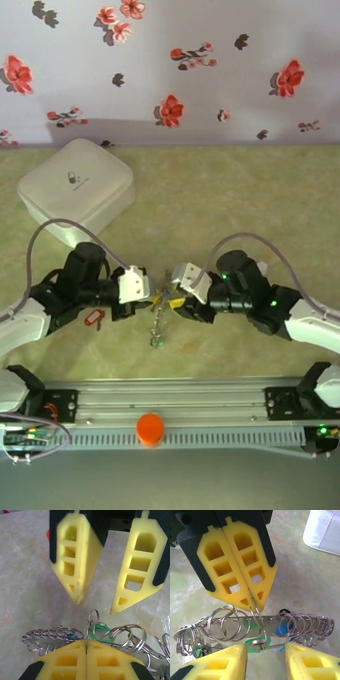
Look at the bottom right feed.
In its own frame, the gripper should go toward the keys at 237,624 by 1 in to the left and 0 in up.
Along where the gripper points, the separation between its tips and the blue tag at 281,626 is 1 in.
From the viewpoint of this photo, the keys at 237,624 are 4 in away.
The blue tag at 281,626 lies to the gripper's right.
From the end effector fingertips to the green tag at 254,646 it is 1 in.
